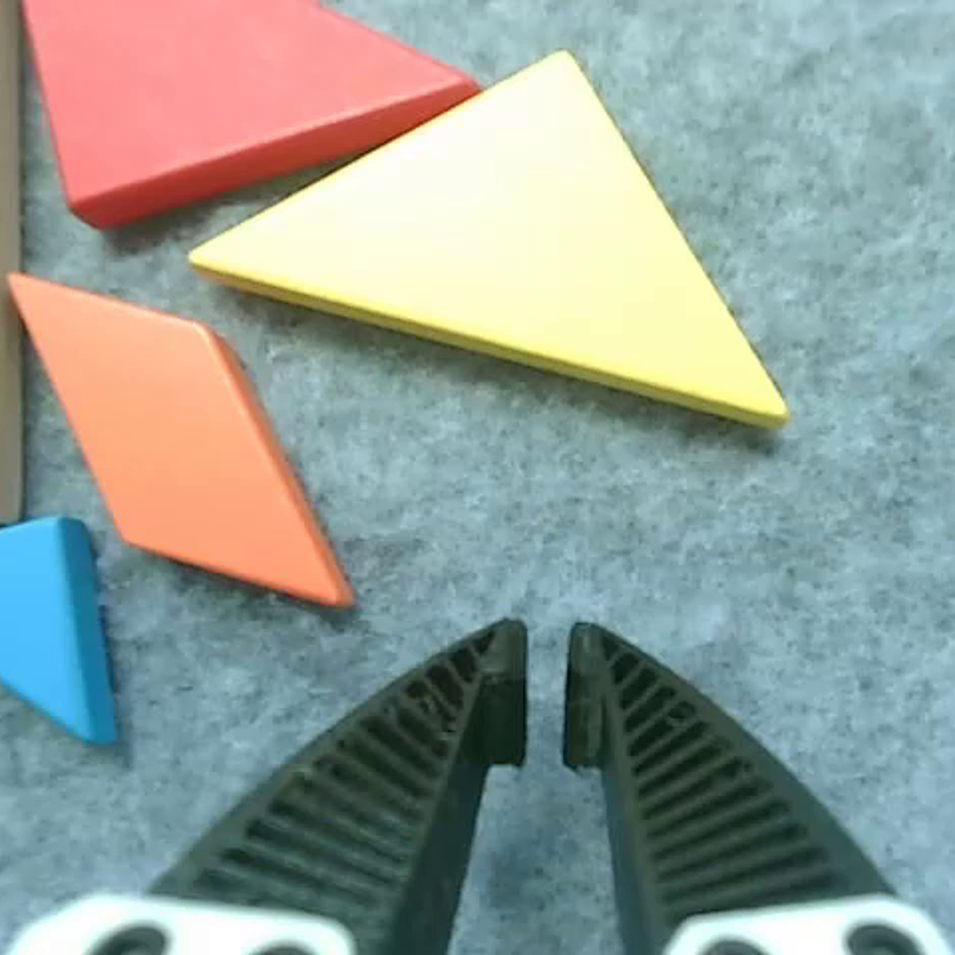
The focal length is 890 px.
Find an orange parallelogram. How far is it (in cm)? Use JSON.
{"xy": [172, 438], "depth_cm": 13.4}
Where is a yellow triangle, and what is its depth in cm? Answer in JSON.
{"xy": [522, 249], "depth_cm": 13.7}
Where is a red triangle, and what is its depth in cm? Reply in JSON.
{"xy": [199, 88], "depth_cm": 14.2}
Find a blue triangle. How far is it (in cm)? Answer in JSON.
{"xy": [22, 619], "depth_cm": 13.1}
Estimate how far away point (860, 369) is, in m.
0.141
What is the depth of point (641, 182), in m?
0.138
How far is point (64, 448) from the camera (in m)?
0.143
